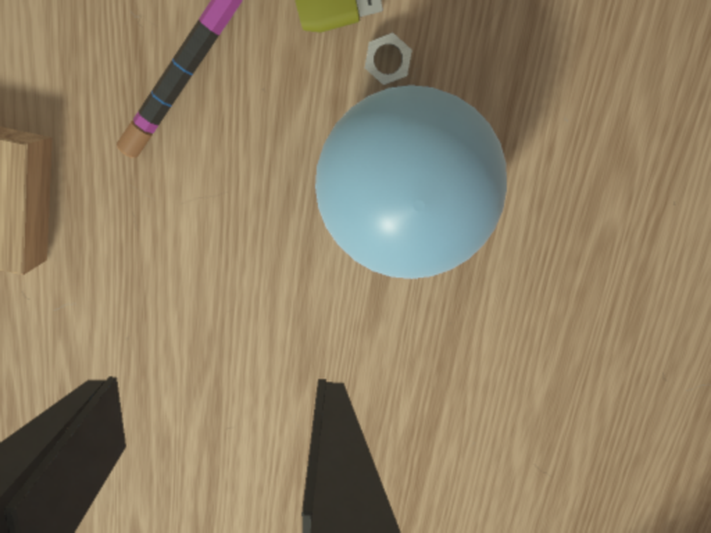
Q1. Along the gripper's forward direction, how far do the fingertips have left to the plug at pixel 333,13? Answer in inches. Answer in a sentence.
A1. The plug at pixel 333,13 lies ahead of the gripper tips, along the gripper axis, by 5.2 inches.

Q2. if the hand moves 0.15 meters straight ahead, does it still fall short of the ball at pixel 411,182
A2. No.

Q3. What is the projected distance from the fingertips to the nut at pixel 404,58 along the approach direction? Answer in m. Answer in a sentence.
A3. The axial distance from the jaws to the nut at pixel 404,58 is 0.133 meters.

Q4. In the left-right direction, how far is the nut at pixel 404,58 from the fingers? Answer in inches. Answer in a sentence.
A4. Relative to the jaws, the side-to-side position of the nut at pixel 404,58 is 1.7 inches to the right.

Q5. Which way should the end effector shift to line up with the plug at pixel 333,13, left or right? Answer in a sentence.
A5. With respect to the fingers, the plug at pixel 333,13 is located on the right.

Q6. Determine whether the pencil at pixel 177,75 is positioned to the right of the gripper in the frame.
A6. No.

